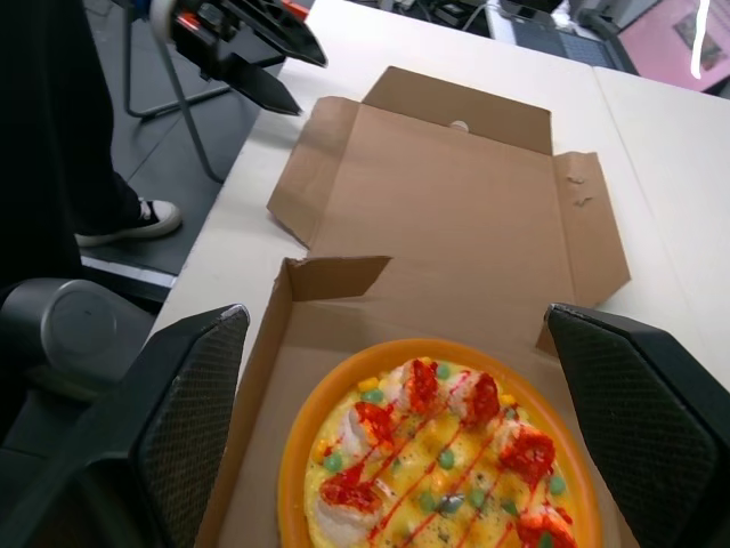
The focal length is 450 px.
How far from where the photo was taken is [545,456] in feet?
0.743

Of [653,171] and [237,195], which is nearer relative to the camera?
[237,195]

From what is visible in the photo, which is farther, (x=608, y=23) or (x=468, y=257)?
(x=608, y=23)

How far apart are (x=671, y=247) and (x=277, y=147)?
0.377 m

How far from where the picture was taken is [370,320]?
305 millimetres

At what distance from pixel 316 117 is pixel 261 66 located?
0.064 meters

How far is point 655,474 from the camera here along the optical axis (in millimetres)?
67

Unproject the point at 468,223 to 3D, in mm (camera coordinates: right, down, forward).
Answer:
(87, -45, 376)

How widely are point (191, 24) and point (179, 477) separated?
33.8 centimetres

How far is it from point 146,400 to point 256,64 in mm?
366

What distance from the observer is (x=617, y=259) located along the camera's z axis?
1.172 ft

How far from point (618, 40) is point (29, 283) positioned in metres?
1.285

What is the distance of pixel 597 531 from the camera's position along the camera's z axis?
218 mm

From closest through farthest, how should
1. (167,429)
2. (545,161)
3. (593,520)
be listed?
(167,429)
(593,520)
(545,161)

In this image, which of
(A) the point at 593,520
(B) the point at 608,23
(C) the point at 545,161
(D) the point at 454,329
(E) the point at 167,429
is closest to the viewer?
(E) the point at 167,429

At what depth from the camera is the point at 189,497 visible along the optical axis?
0.068m

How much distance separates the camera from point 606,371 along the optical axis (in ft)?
0.259

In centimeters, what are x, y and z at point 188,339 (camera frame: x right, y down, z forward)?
(-2.9, 1.0, 7.2)

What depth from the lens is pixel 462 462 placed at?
22.6 cm

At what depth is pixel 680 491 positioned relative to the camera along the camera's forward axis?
2.44 inches

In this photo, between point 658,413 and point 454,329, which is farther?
point 454,329

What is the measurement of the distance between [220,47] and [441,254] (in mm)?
231

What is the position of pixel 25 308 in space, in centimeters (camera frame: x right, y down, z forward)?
(-27.6, 2.7, 35.8)
